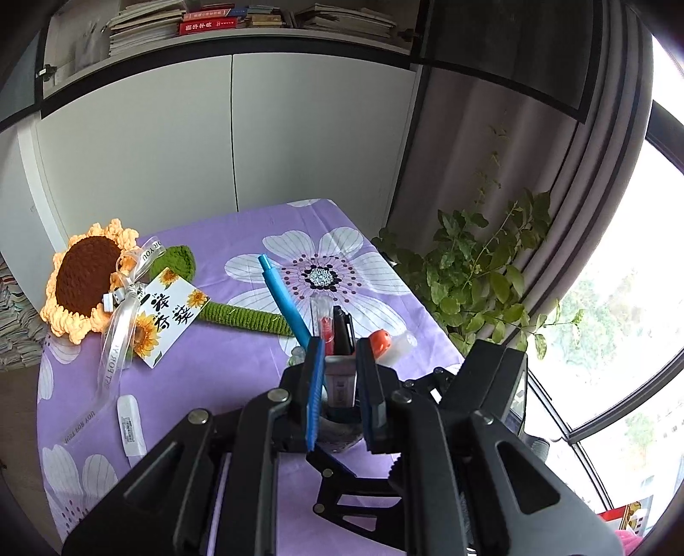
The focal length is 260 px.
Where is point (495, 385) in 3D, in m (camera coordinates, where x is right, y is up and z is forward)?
(0.063, -0.044, 0.090)

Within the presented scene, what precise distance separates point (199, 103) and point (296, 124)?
0.826 feet

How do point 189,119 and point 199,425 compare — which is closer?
point 199,425

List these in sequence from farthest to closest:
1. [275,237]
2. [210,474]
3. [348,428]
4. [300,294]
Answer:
1. [275,237]
2. [300,294]
3. [348,428]
4. [210,474]

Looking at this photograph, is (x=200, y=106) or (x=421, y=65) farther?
(x=421, y=65)

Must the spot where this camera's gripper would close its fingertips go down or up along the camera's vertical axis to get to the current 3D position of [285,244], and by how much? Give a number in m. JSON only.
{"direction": "up", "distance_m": 0.090}

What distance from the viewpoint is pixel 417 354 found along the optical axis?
0.293 metres

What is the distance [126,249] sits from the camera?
275mm

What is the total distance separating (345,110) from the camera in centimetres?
59.9

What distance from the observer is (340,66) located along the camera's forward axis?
0.497m

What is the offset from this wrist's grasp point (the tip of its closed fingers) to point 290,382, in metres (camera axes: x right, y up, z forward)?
(-0.019, -0.002, -0.043)

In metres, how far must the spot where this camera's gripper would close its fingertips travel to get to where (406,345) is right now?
0.042

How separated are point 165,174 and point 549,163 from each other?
915 mm

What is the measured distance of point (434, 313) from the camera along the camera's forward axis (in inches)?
21.36

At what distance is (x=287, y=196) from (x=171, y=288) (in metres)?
0.510

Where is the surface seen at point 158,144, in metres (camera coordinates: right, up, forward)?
(-0.416, 0.304, 0.424)

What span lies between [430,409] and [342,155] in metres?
0.745

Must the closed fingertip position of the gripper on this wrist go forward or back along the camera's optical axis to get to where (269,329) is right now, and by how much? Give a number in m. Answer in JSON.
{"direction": "forward", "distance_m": 0.149}

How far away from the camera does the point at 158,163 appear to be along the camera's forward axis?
45.3cm

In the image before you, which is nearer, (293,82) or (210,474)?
(210,474)

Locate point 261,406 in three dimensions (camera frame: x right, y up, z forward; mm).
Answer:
(-25, -39, 71)

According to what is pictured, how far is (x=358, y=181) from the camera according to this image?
795 mm

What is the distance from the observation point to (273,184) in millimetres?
664

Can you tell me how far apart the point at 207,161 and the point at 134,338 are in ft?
1.560

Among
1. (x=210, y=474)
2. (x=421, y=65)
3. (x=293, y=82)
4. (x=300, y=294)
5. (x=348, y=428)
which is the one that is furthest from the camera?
(x=421, y=65)

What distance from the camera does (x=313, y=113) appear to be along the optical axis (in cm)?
56.6

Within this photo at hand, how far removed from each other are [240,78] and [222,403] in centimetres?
61.0
